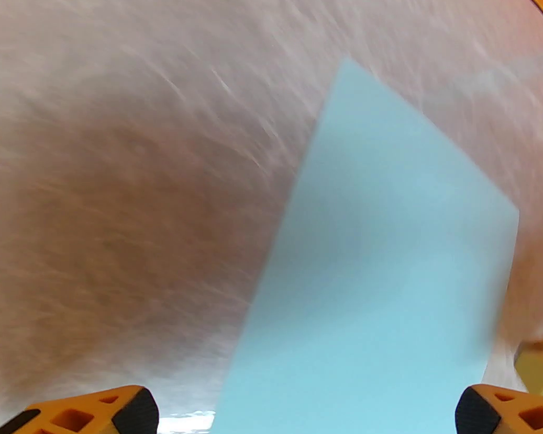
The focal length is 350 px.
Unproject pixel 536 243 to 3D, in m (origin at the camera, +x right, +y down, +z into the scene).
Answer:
(0.243, 0.022, 0.252)

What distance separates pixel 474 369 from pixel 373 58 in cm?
21.9

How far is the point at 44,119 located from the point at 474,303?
0.260 m

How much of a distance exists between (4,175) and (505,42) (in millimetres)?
406

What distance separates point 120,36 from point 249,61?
2.32 inches

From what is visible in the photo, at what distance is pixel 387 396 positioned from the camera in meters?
0.167

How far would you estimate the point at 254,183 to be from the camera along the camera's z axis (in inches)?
5.62

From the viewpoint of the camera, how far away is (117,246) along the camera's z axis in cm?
11.9

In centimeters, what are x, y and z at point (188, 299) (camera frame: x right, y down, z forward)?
(-3.2, 3.1, 12.9)

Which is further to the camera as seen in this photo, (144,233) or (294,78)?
(294,78)

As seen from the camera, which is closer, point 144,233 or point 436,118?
point 144,233

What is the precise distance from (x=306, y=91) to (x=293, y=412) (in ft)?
0.487

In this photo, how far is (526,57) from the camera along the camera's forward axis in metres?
0.285

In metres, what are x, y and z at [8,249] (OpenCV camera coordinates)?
(-0.098, 0.011, 0.100)

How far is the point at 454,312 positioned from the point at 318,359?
102 millimetres

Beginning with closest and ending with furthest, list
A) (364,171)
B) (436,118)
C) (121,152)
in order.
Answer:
(121,152), (364,171), (436,118)

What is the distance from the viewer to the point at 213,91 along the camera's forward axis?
0.137 meters

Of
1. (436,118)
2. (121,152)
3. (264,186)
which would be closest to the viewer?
(121,152)

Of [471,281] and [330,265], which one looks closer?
[330,265]

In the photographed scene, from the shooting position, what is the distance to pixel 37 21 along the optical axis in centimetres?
10.4

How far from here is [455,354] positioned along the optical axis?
0.192 m

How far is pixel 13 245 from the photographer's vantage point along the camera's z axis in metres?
0.101

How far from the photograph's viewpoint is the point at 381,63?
178 millimetres
